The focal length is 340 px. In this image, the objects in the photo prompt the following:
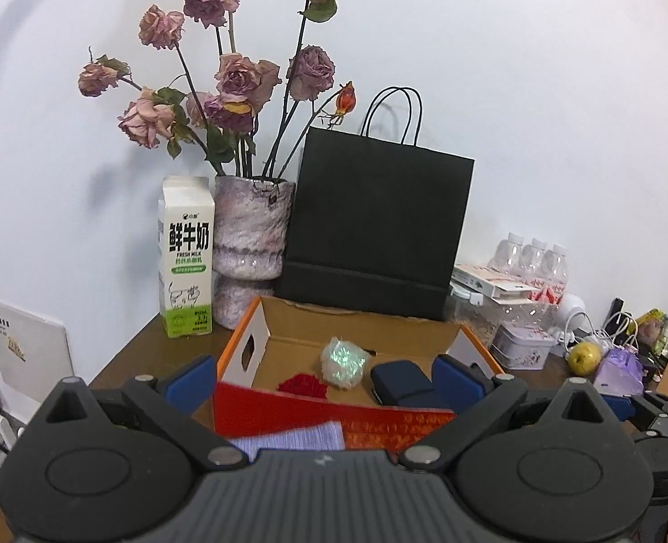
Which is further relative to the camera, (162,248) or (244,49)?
(244,49)

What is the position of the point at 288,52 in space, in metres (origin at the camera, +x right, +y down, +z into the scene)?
(-0.077, -0.384, 0.497)

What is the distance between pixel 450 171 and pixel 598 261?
1.640ft

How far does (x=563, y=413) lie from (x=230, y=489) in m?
0.082

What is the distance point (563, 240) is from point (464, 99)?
361 mm

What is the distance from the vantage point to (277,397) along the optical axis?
0.277 meters

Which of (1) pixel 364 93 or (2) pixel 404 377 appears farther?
(1) pixel 364 93

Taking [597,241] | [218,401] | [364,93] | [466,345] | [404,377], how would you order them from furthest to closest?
[597,241]
[364,93]
[466,345]
[404,377]
[218,401]

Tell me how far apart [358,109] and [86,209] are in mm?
580

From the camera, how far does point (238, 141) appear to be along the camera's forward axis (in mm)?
411

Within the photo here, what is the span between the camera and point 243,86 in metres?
0.329

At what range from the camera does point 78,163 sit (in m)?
0.531

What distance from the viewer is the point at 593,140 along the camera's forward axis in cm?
53.4

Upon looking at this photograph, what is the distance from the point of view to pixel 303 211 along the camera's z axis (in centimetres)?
47.4

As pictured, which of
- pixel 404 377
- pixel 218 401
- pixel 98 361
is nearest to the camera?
pixel 218 401

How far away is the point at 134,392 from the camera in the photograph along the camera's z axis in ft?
0.258

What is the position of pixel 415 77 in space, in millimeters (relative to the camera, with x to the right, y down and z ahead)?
(147, -342, 513)

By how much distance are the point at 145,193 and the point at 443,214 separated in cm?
53.1

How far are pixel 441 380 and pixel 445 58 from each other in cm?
59.2

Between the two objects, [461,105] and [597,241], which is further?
[597,241]

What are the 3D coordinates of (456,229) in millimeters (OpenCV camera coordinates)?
(179, -62, 468)

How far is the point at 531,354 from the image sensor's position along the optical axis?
51.6cm

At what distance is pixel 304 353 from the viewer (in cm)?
48.9
